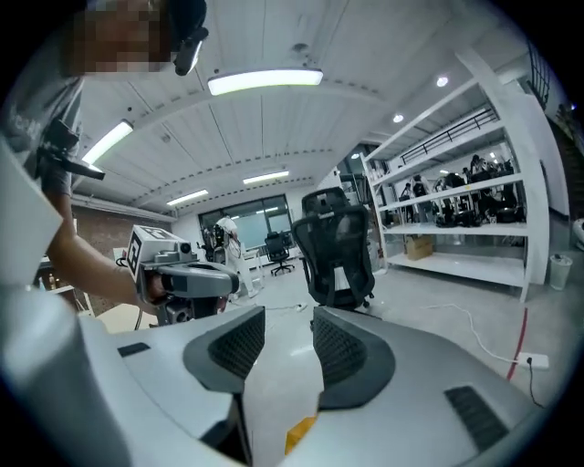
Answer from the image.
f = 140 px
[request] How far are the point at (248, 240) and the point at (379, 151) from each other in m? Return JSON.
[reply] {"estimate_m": 4.45}
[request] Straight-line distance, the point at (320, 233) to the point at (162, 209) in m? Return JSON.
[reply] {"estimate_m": 5.69}
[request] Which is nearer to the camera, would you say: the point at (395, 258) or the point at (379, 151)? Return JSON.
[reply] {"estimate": "point at (379, 151)"}
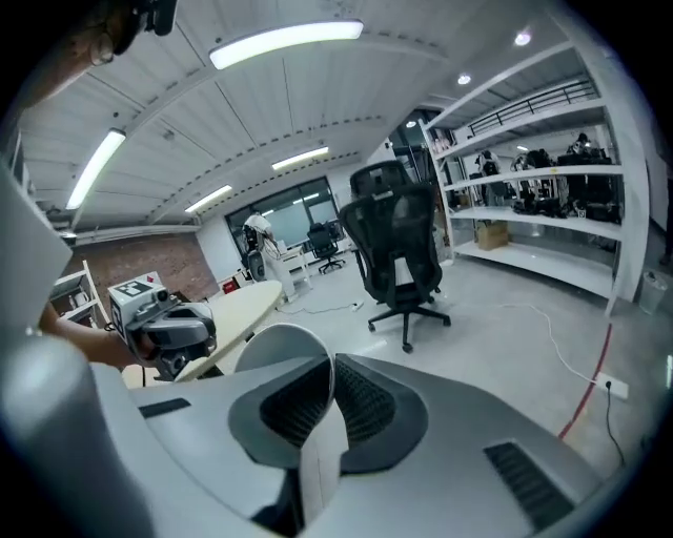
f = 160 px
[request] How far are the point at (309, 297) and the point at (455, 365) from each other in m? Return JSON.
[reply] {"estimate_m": 2.15}
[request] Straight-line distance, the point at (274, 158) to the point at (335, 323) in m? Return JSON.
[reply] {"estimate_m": 3.84}
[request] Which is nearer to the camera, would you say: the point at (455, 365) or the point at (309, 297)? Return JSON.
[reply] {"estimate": "point at (455, 365)"}
